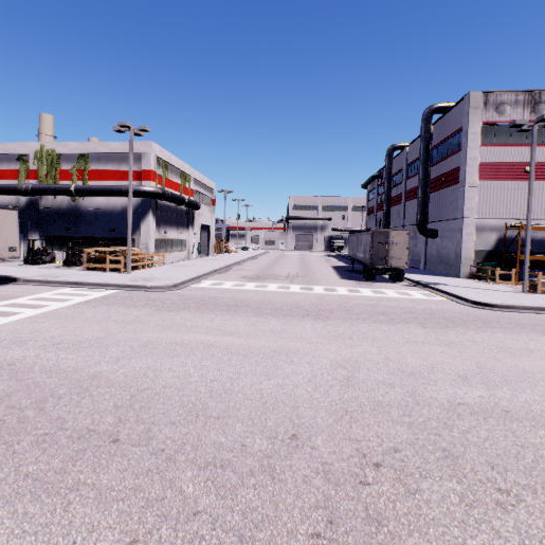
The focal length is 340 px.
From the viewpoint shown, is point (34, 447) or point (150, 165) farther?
point (150, 165)

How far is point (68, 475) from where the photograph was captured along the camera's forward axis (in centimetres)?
415

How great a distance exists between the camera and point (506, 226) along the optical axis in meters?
28.0

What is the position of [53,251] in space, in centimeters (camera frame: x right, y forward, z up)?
(-1966, 2904, 192)

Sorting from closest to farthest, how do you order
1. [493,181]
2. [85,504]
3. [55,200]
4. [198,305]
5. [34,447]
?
[85,504] → [34,447] → [198,305] → [493,181] → [55,200]

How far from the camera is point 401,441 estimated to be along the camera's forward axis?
537 centimetres

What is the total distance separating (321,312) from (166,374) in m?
8.18

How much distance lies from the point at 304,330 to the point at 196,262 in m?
24.9

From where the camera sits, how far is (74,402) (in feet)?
19.2

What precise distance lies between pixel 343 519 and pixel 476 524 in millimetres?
1417

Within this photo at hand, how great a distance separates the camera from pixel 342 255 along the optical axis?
221 feet

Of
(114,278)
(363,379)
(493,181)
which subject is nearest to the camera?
(363,379)

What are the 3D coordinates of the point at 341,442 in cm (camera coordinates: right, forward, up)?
(99, 524, -249)

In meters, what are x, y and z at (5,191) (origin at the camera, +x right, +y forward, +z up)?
(-24.03, 28.55, 7.34)

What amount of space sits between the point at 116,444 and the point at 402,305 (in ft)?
48.1

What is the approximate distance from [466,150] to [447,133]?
5.14 m

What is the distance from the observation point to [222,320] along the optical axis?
12216 millimetres

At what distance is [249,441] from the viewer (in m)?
5.10

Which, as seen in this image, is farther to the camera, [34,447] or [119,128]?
[119,128]

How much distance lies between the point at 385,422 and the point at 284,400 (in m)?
1.74

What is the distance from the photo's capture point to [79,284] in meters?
18.1

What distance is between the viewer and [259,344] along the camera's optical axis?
9.65 metres

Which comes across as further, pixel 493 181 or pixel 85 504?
pixel 493 181
